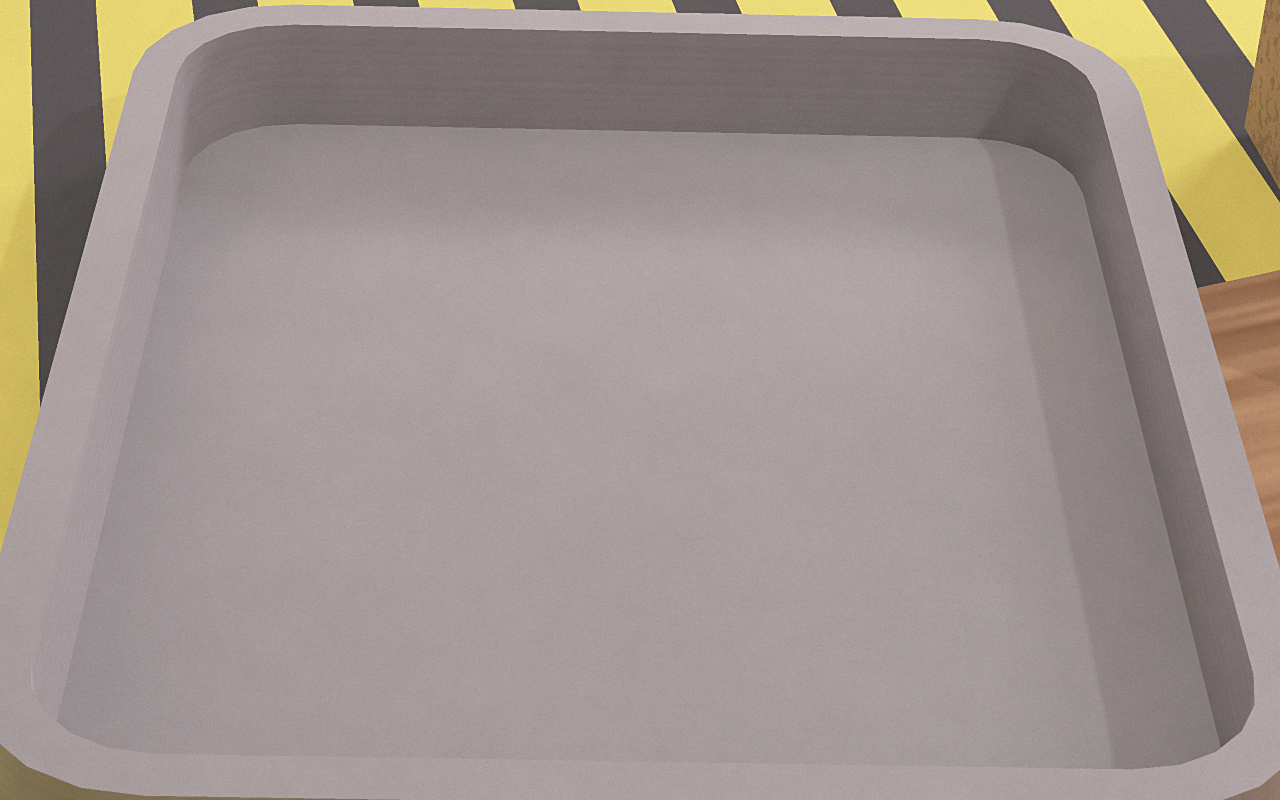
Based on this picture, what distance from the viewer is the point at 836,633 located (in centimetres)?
41.1

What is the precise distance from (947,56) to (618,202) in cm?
6.5

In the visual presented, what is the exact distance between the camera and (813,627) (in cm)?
41.2

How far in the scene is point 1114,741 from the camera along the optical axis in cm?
39.4

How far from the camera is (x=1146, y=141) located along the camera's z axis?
0.486 m

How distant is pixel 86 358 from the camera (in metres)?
0.426

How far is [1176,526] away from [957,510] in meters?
0.032

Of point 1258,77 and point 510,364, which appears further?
point 1258,77

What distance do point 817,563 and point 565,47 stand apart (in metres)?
0.130

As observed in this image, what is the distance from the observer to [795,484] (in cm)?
43.9

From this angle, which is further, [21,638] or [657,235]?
[657,235]

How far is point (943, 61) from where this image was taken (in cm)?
51.6

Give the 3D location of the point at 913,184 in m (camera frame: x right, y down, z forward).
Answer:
(0.048, -0.038, 0.511)

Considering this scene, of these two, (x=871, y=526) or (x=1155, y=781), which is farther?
(x=871, y=526)

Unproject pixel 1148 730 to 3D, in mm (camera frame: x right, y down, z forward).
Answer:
(69, 45, 396)

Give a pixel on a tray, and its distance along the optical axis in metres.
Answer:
(635, 427), 0.450 metres

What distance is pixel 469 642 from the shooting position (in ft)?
1.337

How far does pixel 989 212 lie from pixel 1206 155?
0.165ft
